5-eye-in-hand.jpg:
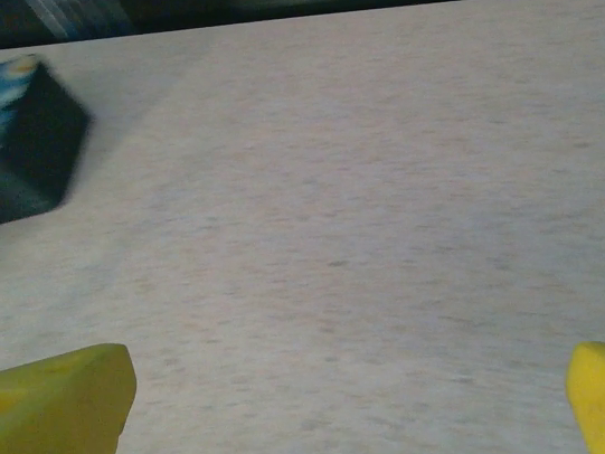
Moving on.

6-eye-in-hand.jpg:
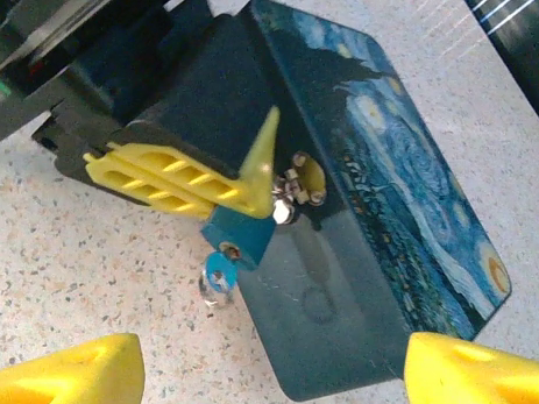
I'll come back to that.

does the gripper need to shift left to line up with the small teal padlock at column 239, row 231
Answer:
yes
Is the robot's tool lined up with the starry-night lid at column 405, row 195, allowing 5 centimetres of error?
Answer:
no
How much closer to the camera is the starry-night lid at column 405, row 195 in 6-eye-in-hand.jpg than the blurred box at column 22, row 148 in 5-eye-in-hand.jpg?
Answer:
13.2 centimetres
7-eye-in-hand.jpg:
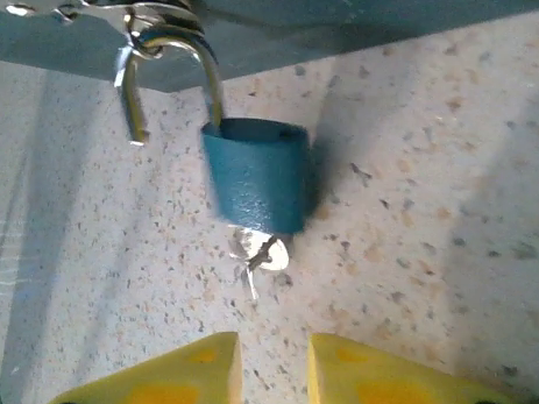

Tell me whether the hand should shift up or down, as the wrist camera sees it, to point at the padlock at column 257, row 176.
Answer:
up
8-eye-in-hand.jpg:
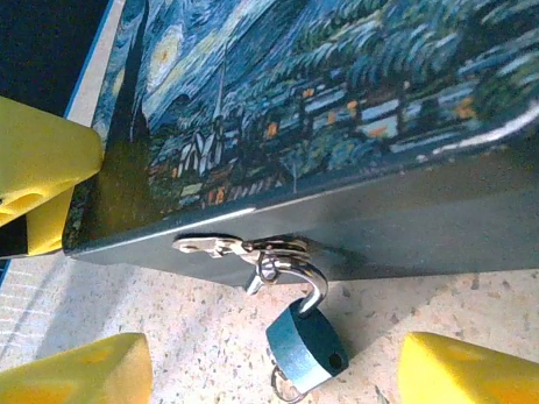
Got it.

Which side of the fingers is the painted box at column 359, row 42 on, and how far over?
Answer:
right 1.3 centimetres
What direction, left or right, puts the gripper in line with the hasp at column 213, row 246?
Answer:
left
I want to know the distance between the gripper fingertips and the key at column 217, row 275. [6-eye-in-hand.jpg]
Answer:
about 6.8 centimetres
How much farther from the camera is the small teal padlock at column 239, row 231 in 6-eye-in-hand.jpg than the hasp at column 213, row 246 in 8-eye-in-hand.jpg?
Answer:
5.6 centimetres
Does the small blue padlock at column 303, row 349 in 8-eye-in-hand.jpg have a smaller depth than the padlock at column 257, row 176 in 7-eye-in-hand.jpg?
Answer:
no
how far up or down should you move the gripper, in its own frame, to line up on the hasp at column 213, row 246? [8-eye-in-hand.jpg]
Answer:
up 1.2 centimetres
